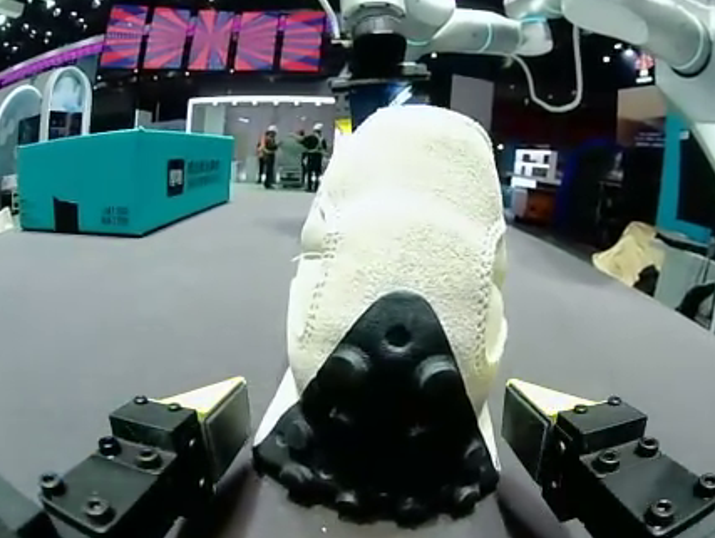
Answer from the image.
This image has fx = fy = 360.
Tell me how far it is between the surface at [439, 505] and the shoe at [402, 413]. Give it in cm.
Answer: 5.4 cm
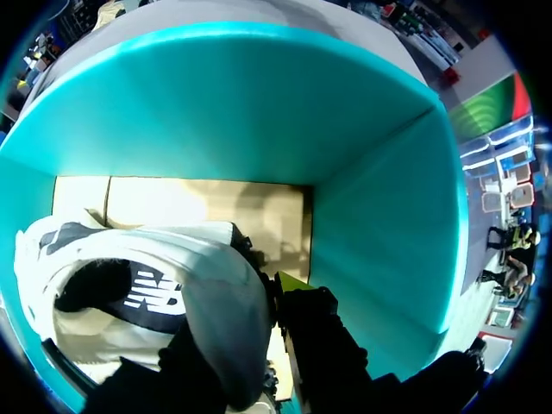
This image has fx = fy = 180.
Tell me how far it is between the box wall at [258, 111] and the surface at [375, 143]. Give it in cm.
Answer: 6.0 cm
